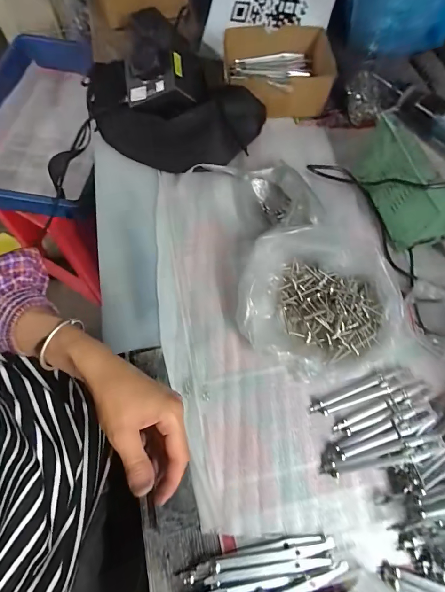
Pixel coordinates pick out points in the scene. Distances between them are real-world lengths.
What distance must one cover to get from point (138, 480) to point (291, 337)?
22.1 centimetres

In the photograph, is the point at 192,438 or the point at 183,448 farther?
the point at 192,438

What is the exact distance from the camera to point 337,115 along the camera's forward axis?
539 mm

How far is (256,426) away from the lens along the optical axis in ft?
1.19

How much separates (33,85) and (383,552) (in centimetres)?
102.3

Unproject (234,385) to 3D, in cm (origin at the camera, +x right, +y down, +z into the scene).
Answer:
(1.4, 10.3, 37.9)

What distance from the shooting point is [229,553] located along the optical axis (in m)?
0.32

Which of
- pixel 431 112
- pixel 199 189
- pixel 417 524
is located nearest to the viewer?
pixel 417 524

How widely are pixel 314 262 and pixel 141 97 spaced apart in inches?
12.16

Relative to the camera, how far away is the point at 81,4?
0.78 metres

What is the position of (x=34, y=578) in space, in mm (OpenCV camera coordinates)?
(-186, 281, 329)

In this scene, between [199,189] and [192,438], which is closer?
[192,438]

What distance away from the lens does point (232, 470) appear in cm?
34.8

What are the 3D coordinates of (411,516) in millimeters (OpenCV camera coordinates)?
(183, 213, 322)

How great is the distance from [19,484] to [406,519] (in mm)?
358

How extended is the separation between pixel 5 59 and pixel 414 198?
2.867ft

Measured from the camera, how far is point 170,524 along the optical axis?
0.32 metres

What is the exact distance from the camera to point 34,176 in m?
0.69

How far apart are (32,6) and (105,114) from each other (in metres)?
0.81

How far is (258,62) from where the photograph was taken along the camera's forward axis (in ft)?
1.82

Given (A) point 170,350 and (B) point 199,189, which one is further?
(B) point 199,189

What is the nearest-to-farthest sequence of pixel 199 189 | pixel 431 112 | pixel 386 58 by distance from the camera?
pixel 431 112 < pixel 199 189 < pixel 386 58

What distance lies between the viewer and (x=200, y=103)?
0.44 meters
